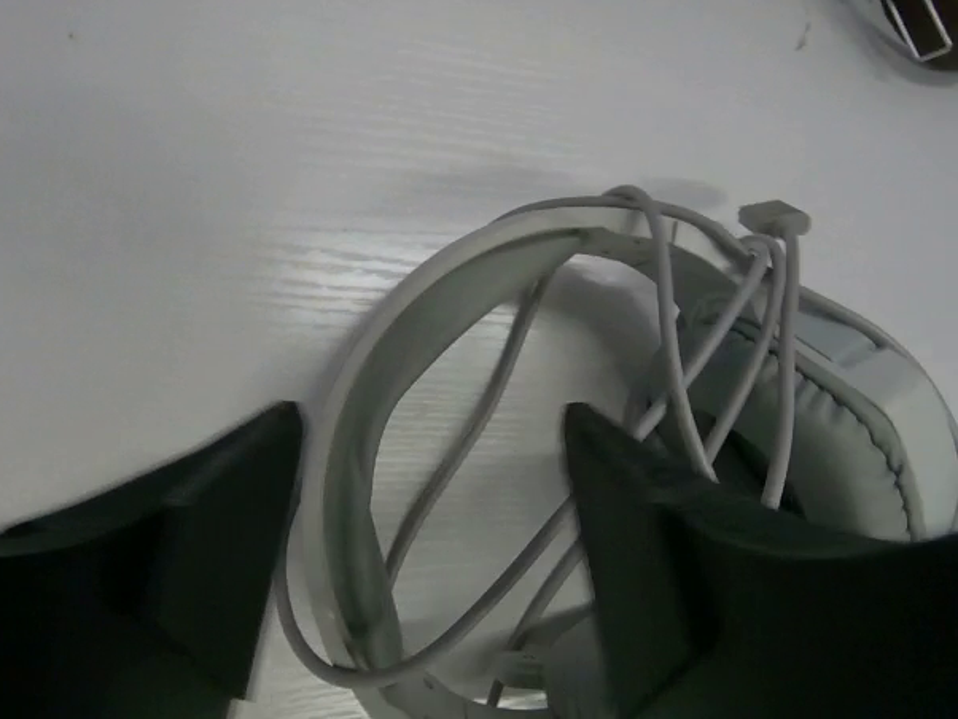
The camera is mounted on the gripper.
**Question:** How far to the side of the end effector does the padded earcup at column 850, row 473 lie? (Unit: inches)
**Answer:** 4.4 inches right

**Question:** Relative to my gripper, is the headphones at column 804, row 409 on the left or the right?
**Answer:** Right

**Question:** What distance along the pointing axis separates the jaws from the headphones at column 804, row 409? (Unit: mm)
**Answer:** 9 millimeters

